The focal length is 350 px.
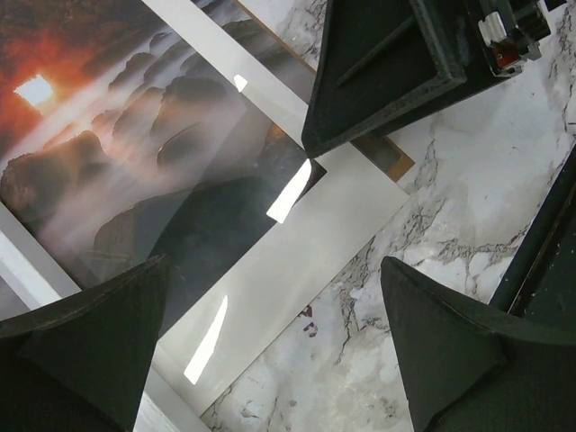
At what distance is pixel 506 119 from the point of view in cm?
24.2

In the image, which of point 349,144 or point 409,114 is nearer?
point 409,114

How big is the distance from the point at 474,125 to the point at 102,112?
10.20 inches

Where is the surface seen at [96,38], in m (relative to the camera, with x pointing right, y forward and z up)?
(-0.143, 0.257, 0.134)

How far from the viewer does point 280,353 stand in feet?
0.707

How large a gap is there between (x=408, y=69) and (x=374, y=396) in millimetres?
180

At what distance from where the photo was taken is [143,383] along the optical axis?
12.3 centimetres

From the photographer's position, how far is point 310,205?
231 millimetres

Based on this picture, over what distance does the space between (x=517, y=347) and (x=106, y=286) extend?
107mm

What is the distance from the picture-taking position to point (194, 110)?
24.4cm

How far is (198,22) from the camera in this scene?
258 millimetres

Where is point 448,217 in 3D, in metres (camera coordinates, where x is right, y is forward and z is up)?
(0.103, 0.230, 0.002)

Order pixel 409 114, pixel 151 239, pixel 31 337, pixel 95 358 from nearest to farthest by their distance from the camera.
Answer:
pixel 31 337 < pixel 95 358 < pixel 409 114 < pixel 151 239

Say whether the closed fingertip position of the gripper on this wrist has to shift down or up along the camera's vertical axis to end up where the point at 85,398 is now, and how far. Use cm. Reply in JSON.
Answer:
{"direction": "down", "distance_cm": 2.6}

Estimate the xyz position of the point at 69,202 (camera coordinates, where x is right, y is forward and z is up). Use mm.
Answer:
(-148, 233, 12)

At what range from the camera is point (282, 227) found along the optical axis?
0.229 m

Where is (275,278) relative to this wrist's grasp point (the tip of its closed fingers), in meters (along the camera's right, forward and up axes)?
(-0.003, 0.074, -0.018)

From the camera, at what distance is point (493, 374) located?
0.222 feet

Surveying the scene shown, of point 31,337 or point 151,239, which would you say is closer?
point 31,337

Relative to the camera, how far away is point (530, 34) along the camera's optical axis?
0.135 metres

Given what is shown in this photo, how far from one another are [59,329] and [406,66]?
135mm

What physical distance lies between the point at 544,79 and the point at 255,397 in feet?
0.951

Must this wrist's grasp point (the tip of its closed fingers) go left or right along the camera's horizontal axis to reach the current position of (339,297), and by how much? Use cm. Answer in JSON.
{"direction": "right", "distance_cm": 3.7}

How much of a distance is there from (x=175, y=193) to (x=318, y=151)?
0.360 ft

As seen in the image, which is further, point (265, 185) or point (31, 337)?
point (265, 185)

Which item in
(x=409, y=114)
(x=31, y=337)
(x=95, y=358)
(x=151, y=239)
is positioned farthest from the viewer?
(x=151, y=239)

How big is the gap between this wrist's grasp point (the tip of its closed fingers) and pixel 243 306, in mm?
82
